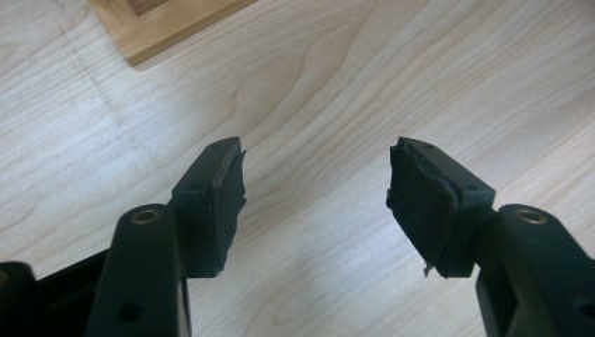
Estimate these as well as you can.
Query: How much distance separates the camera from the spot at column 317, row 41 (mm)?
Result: 202
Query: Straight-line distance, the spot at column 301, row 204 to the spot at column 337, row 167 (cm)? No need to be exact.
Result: 3
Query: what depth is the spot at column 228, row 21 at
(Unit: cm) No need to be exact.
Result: 20
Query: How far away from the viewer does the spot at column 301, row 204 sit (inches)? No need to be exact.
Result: 7
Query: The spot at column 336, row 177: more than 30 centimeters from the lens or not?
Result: No
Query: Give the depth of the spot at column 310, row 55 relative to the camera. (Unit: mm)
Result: 200
